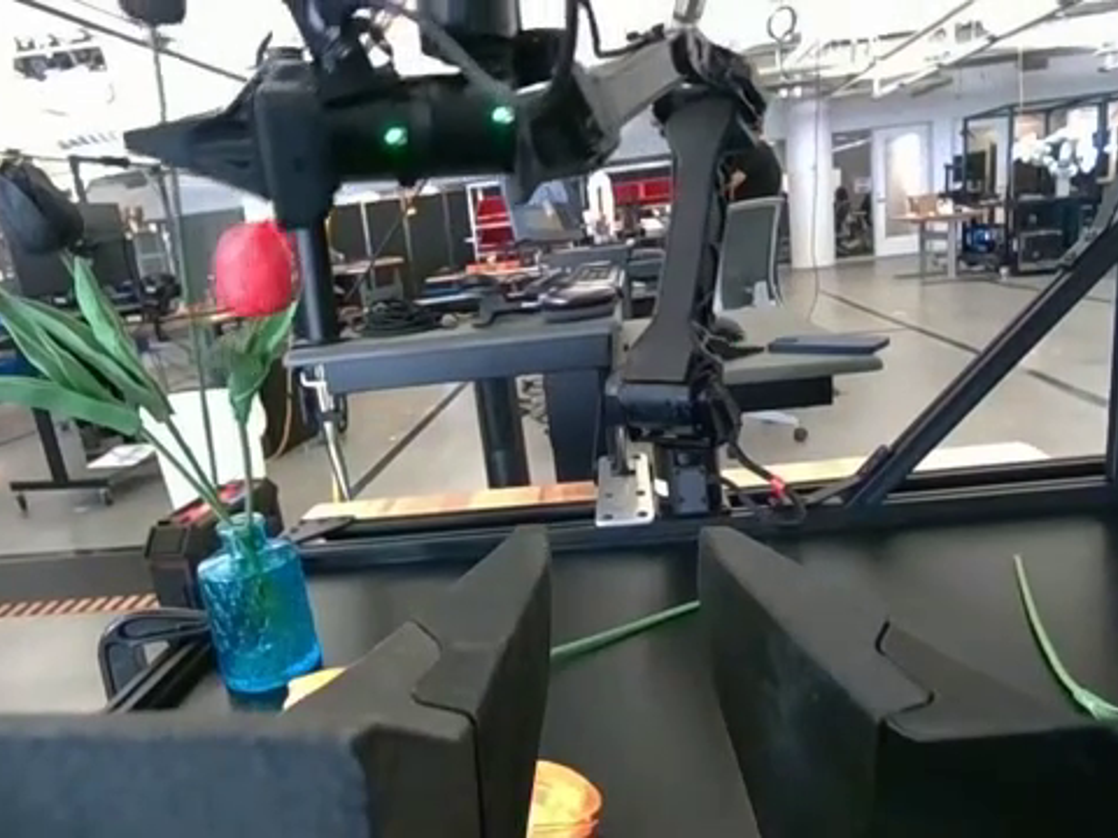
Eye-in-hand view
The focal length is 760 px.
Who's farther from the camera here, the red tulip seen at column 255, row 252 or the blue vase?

In terms of distance to the camera, between the red tulip seen at column 255, row 252 and the blue vase the larger belongs to the blue vase.

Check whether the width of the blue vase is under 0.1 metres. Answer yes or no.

Yes.

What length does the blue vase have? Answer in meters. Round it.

The actual length of the blue vase is close to 0.11 metres.

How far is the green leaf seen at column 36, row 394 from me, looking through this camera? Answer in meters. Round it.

Looking through the camera, the green leaf seen at column 36, row 394 is about 0.40 metres away.

